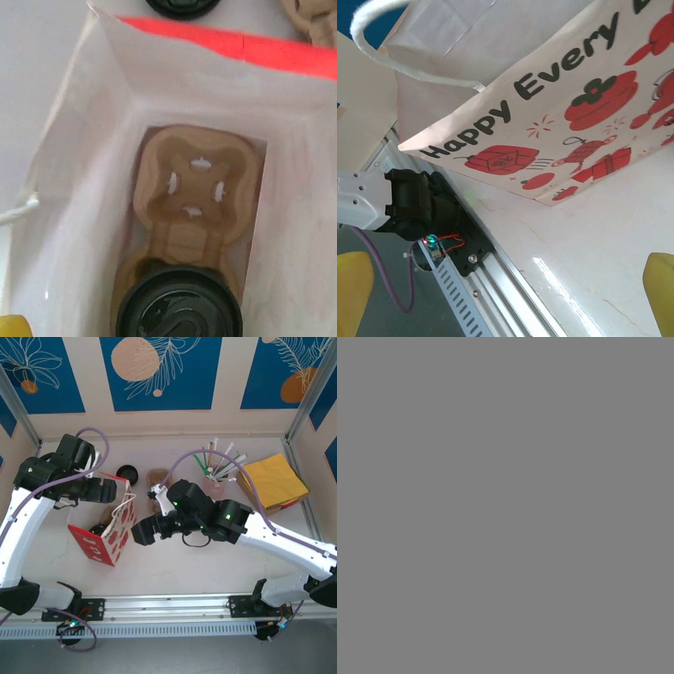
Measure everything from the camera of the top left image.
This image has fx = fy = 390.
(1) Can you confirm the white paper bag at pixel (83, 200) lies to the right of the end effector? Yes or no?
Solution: no
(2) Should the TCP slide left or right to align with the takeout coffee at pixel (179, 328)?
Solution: left
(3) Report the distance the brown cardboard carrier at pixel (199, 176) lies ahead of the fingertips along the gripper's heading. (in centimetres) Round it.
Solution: 29
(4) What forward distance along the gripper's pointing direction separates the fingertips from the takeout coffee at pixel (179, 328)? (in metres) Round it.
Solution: 0.12
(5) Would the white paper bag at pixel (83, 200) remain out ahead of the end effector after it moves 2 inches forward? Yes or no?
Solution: yes
